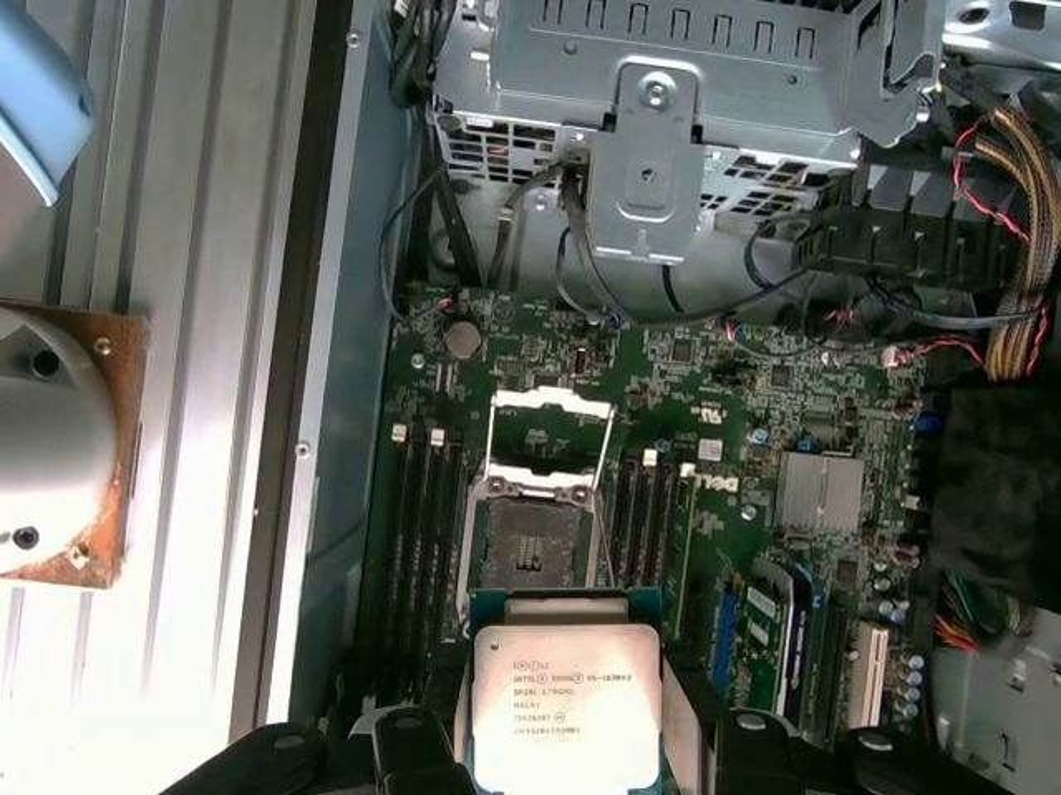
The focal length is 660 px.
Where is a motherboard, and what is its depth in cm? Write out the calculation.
Location: (720, 467)
Edges: (374, 491), (915, 541)
Size in the image = sqrt((915 - 374)^2 + (541 - 491)^2) = 543 px
Actual size: about 30.7 cm
Depth = focal length * actual size / size in the image = 660 * 30.7 / 543 = 37.3 cm
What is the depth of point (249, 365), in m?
0.388
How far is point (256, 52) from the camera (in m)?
0.390
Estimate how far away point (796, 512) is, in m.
0.363
